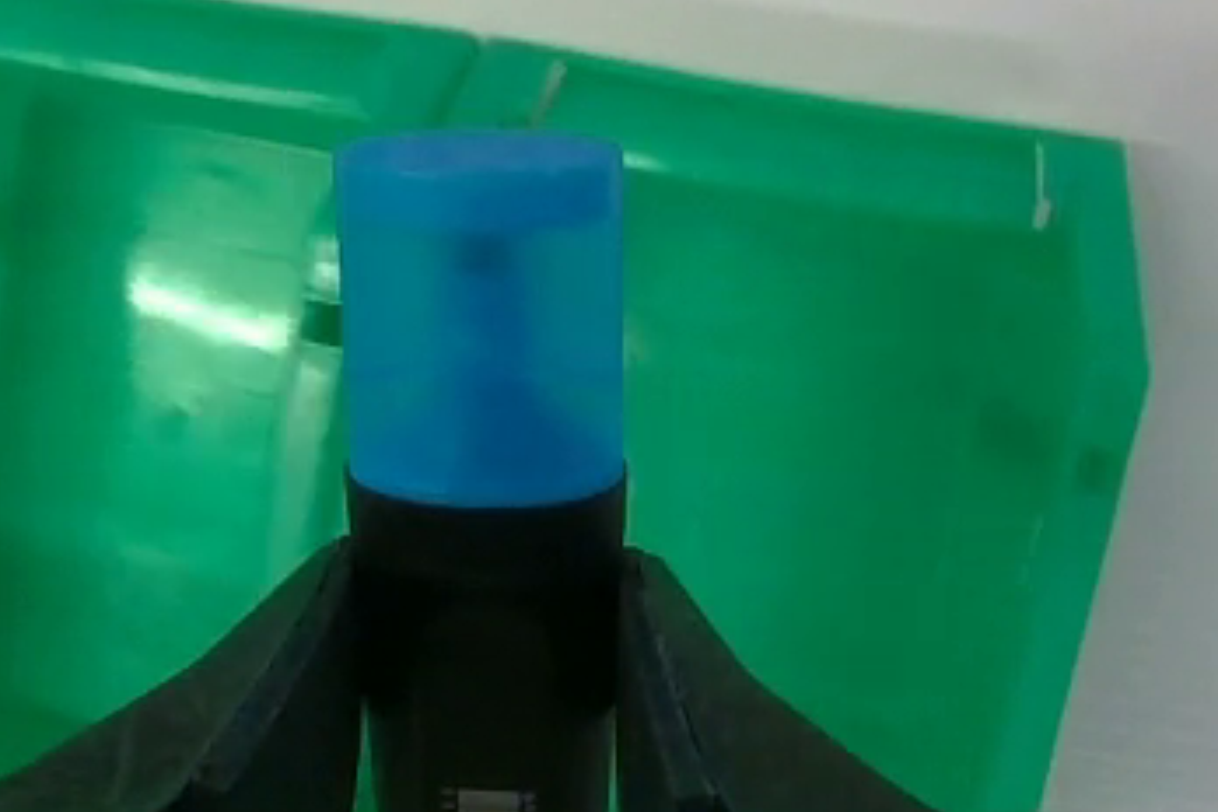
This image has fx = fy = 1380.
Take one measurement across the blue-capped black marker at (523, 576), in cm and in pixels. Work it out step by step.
Physical size ≈ 2.5 cm
Opposite edges: (359, 578), (618, 575)
Apparent size = √((618 − 359)² + (578 − 575)²) = 259 px
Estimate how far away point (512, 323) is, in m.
0.122
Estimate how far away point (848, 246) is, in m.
0.279
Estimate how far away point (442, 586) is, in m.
0.131
